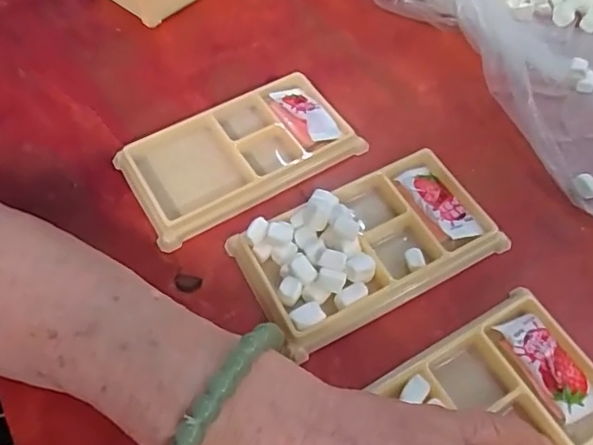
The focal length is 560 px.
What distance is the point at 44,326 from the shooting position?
229 mm

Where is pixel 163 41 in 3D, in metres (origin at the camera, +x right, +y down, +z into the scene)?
(-0.099, -0.136, 0.416)

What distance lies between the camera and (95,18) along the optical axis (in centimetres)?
43.5

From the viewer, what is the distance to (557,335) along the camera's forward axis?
268mm

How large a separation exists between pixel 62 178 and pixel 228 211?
109mm

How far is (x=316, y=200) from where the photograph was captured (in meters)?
0.301

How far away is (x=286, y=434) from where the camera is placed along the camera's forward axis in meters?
0.204

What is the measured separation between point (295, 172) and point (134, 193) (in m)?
0.096

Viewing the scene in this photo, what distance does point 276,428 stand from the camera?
0.205m

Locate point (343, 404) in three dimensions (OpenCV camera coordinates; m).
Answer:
(0.018, 0.069, 0.217)

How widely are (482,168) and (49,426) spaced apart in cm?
26.8

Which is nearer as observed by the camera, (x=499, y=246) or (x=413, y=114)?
(x=499, y=246)

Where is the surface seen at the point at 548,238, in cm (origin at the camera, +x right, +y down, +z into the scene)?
(14.4, 0.9, 31.1)

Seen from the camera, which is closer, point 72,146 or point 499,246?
point 499,246

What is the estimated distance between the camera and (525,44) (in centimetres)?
37.4

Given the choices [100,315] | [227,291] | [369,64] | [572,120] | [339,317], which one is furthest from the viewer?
[369,64]

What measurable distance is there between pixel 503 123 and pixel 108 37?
0.294m

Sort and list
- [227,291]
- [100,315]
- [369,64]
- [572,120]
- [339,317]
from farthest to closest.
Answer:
[369,64] > [572,120] > [227,291] > [339,317] > [100,315]

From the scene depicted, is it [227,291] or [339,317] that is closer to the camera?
[339,317]

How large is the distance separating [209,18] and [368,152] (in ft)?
0.567

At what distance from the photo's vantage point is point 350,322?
0.282 meters

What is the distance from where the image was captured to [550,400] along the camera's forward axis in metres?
0.253

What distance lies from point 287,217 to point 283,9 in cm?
20.4
